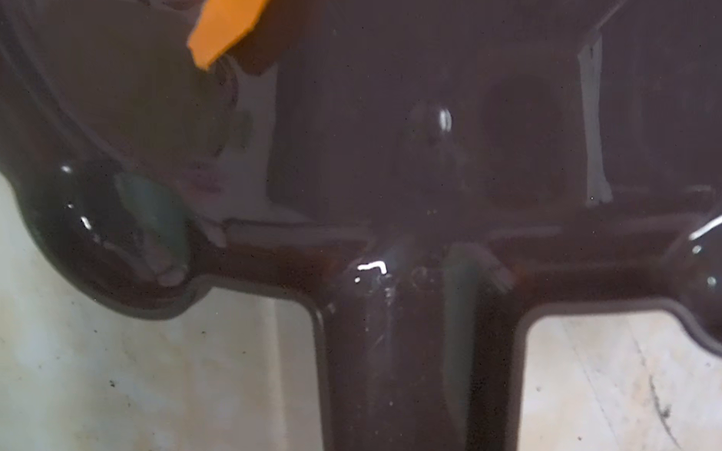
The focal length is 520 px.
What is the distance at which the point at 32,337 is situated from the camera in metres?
0.140

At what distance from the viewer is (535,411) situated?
109 millimetres

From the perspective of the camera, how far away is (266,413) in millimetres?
128

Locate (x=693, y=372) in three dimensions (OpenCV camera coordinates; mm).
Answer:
(69, 28, 97)

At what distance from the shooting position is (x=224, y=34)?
8.0cm

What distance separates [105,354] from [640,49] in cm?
13.4

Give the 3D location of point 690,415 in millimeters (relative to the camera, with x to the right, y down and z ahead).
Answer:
(70, 38, 100)

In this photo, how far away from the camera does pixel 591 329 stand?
0.101m

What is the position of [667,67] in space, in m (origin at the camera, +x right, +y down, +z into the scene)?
(0.047, -0.022, 0.078)

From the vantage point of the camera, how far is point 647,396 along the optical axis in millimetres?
101

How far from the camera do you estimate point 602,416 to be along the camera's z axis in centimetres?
10.5

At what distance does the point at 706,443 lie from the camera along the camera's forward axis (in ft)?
0.330

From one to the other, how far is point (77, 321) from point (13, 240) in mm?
23

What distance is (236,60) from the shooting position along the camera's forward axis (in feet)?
0.293
